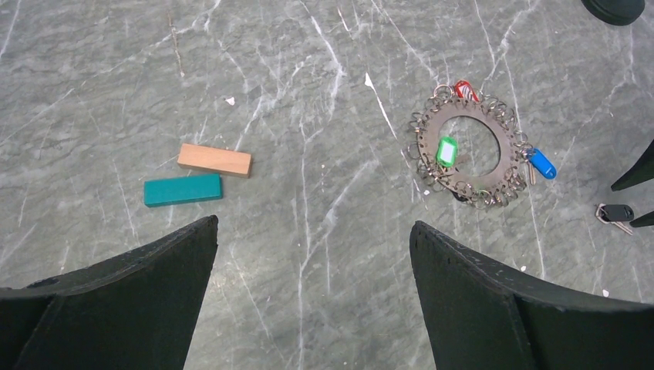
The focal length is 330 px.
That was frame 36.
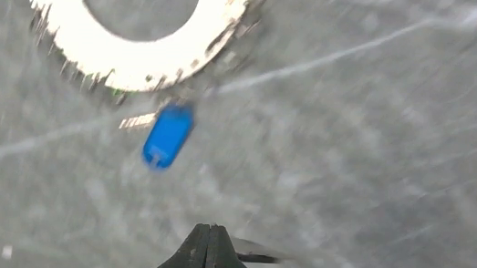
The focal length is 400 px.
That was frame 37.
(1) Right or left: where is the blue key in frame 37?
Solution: left
